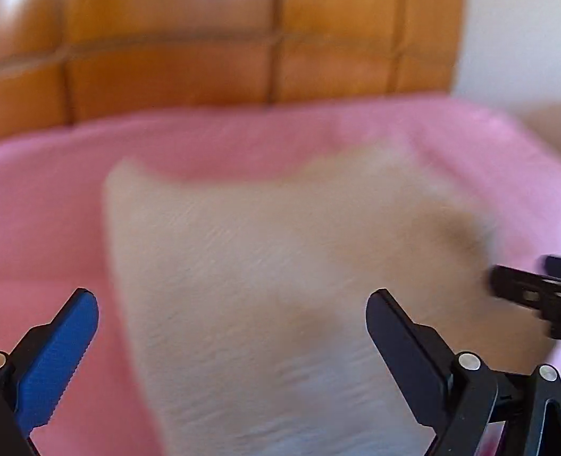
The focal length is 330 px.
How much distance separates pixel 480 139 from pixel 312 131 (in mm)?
369

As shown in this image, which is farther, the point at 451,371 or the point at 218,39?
the point at 218,39

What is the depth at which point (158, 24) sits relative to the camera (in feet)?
1.455

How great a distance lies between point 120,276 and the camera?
0.180 m

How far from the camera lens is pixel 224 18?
1.633ft

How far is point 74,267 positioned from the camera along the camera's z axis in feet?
0.775

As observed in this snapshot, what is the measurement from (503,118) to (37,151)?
1065 mm

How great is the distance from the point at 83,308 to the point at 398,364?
10.8 centimetres

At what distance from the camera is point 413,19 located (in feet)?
2.406

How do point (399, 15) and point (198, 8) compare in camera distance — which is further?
point (399, 15)

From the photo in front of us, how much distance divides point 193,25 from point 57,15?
9.39 inches

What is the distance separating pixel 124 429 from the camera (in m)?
0.160

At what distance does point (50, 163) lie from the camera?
0.310 meters

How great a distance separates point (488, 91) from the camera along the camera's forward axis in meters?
0.875

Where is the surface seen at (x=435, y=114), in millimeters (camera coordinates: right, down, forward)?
(346, -235, 628)

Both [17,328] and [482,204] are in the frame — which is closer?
[17,328]

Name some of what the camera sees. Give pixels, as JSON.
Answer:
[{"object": "cream knit sweater", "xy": [286, 299]}]

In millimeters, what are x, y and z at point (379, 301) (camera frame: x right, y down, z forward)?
(36, 27, 114)
